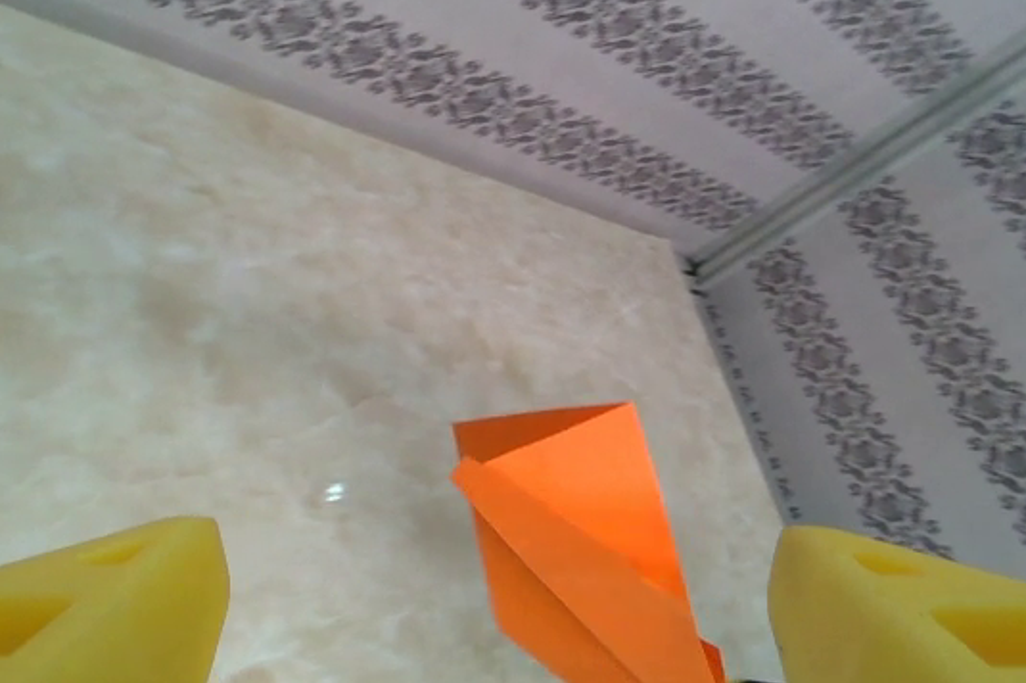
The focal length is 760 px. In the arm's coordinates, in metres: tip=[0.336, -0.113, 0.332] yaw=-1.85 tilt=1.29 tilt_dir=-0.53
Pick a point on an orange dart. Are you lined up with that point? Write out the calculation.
Orange dart: pixel (583, 553)
Going straight down, the gripper lands: below the picture
Gap right in the picture ≈ 0.142 m
Gap up in the picture ≈ 0.078 m
Picture right, in the arm's axes = (cos(yaw), sin(yaw)) = (cos(-1.85), sin(-1.85)) = (-0.276, -0.961)
Picture up, in the arm's axes = (-sin(yaw), cos(yaw)) = (0.961, -0.276)
Move = gap right · picture right + gap up · picture up = 0.142 · (-0.276, -0.961) + 0.078 · (0.961, -0.276) = (0.036, -0.158) m
Goal = tip + move = (0.336, -0.113) + (0.036, -0.158) = (0.372, -0.271) m
Length of the move = √(0.036² + (-0.158)²) = 0.162 m
Lined up (within 0.02 m)? 0.162 ≥ 0.02, so no
